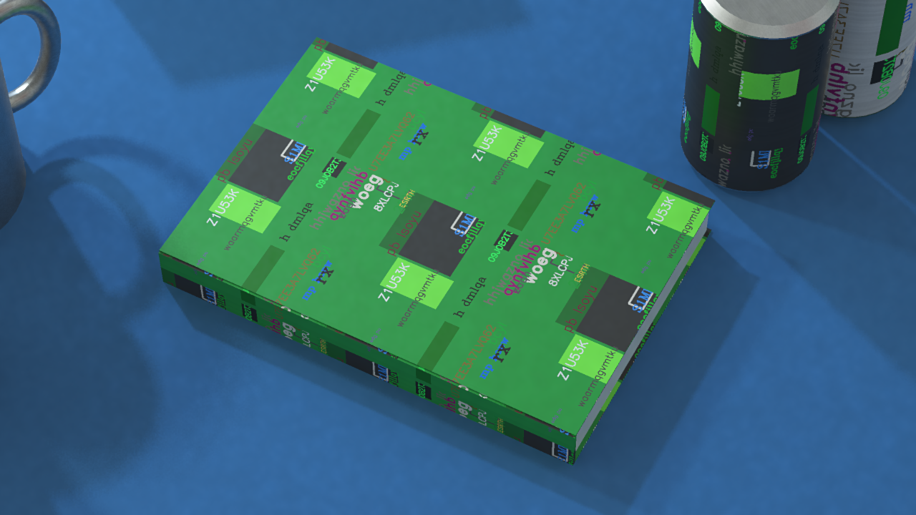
The book: how long? -> 0.7 ft
What distance separates the book from the camera? -> 4.0 ft
